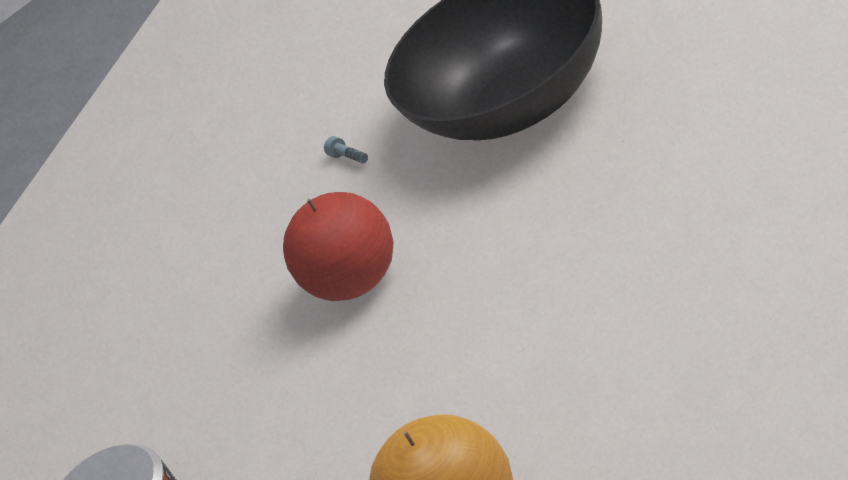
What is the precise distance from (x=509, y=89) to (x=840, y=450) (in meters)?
0.460

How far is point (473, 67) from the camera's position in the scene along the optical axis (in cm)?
147.8

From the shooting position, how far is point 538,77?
144.4 cm

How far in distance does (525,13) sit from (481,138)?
0.445 ft

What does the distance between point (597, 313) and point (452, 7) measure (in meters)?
0.333

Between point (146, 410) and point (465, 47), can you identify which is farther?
point (465, 47)

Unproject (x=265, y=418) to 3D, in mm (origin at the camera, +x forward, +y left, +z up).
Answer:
(1308, 103, -116)

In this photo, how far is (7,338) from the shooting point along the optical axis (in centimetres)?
150.6

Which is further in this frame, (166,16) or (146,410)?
(166,16)

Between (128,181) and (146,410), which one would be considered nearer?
(146,410)

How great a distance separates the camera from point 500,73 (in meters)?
1.469

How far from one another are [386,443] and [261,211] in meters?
0.387

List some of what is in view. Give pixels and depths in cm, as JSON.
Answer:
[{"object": "bolt", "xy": [341, 149], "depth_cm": 147.4}]

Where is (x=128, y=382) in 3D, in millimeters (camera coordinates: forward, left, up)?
(1401, 206, -100)

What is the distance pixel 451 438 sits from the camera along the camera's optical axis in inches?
43.74

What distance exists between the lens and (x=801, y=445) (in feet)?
3.593

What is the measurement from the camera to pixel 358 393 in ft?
4.220

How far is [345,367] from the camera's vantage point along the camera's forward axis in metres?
1.311
